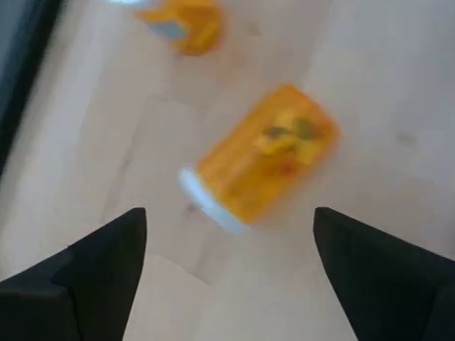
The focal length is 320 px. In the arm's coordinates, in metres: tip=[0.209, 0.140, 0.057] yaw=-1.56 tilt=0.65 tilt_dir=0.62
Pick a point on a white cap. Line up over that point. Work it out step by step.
White cap: at (203, 198)
Spot straight below the gripper: (271, 222)
Error right in the picture ≈ -0.022 m
Error up in the picture ≈ 0.010 m
Picture right, in the arm's axes = (cos(yaw), sin(yaw)) = (cos(-1.56), sin(-1.56)) = (0.011, -1.000)
Picture up, in the arm's axes = (-sin(yaw), cos(yaw)) = (1.000, 0.011)
Move = error right × picture right + error up × picture up = -0.022 × (0.011, -1.000) + 0.010 × (1.000, 0.011) = (0.010, 0.022) m
Goal = tip + move = (0.209, 0.140) + (0.010, 0.022) = (0.219, 0.162) m
Distance to move = √(0.010² + 0.022²) = 0.024 m
Already lined up (within 0.02 m)? 0.024 ≥ 0.02, so no
